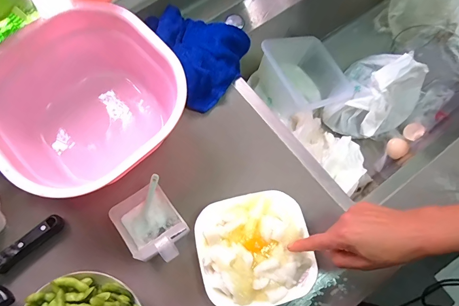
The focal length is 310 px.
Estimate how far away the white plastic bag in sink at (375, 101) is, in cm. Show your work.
Endpoints: (324, 107), (415, 107)
True span: about 19.2 cm
Apparent span = 415 - 324 = 91 px
Depth = focal length * true span / apparent span = 310 * 19.2 / 91 = 65.4 cm
